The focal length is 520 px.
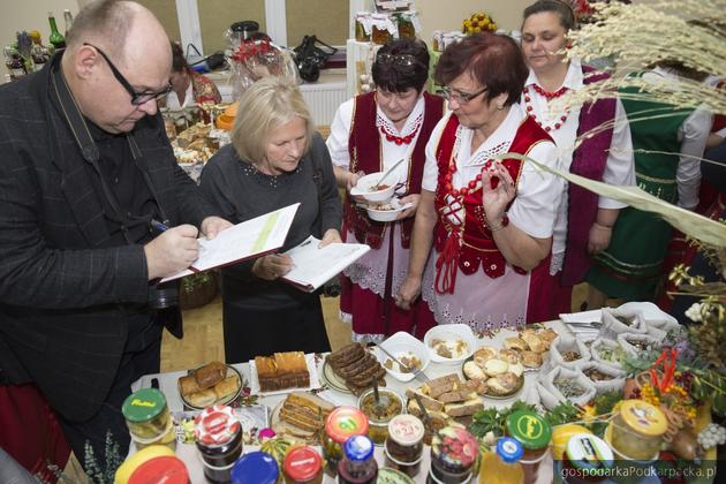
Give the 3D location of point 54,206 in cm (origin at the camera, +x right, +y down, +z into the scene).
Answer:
(-81, -9, 137)

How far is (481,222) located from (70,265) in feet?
4.33

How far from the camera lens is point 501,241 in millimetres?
1818

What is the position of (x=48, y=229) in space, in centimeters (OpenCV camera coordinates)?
(-85, -3, 140)

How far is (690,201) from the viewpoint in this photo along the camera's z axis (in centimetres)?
255

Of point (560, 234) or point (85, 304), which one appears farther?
point (560, 234)

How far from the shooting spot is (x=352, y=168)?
248cm

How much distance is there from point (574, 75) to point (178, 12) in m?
4.54

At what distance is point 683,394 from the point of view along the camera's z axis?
1101mm

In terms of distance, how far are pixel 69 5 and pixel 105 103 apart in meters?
4.23

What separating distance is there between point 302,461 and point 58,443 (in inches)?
53.8

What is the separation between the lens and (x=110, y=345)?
1.55 metres

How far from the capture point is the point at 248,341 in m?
2.19

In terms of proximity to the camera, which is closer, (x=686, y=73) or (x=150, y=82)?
(x=150, y=82)

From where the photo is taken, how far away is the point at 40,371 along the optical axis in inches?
62.2

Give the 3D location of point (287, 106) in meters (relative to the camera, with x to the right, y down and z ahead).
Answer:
(-0.27, -0.49, 1.86)

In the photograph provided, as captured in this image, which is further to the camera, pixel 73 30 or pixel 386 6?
pixel 386 6

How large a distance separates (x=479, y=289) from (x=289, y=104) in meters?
1.02

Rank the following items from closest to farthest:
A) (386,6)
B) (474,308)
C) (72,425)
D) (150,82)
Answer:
(150,82) → (72,425) → (474,308) → (386,6)

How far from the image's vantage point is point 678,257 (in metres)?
2.78

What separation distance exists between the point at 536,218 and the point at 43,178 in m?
1.47

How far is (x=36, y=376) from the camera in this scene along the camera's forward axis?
1.60 meters

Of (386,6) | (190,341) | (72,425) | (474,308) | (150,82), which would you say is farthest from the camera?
(386,6)
